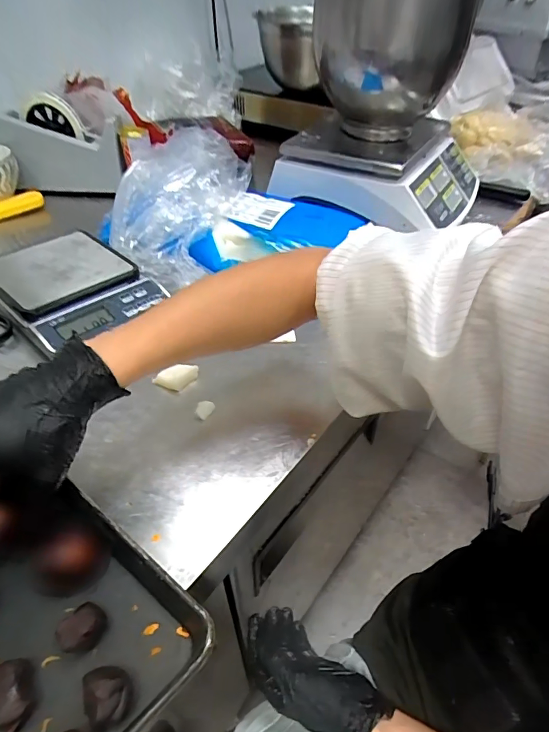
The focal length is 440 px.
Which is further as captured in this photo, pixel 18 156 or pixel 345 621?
pixel 345 621

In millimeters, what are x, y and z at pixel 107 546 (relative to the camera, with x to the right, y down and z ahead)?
(-126, 140, 314)

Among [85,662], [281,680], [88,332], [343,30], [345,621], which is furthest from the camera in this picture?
[345,621]

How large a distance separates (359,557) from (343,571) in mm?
68

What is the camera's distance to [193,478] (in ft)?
1.28

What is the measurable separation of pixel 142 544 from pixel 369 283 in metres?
0.28

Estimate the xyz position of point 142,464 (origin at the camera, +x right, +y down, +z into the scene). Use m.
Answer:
(-0.124, 0.099, 0.408)

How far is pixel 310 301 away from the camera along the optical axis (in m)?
0.40

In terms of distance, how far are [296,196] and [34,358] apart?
0.46 meters

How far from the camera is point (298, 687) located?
0.34 metres

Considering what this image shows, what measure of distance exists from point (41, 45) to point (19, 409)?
1040mm

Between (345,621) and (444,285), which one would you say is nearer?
(444,285)

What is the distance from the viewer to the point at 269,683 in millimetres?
370

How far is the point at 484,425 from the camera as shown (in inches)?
13.09

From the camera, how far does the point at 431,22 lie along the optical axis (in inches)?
26.90

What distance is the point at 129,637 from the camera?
0.923ft

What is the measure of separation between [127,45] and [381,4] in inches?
23.48

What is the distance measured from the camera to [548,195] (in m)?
0.88

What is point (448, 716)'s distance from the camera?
13.56 inches

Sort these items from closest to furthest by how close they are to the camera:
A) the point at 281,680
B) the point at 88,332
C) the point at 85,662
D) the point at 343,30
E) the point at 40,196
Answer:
the point at 85,662 → the point at 281,680 → the point at 88,332 → the point at 343,30 → the point at 40,196

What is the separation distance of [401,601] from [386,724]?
0.15 meters

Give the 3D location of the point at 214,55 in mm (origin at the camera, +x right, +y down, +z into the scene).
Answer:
(-125, -657, 1163)
